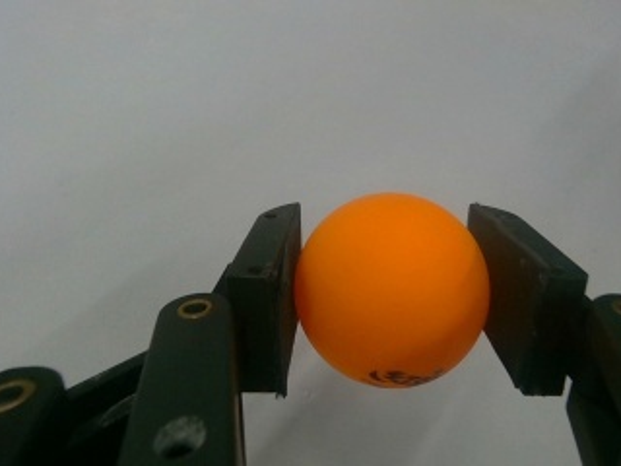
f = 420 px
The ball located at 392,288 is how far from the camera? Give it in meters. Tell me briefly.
That's 0.075 m.
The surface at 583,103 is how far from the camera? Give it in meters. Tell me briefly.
That's 0.230 m.
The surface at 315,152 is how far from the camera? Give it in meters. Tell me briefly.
That's 0.190 m.
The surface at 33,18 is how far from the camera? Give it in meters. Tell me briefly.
That's 0.217 m.
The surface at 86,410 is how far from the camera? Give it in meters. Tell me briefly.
That's 0.066 m.
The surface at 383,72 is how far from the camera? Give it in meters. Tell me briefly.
That's 0.224 m.
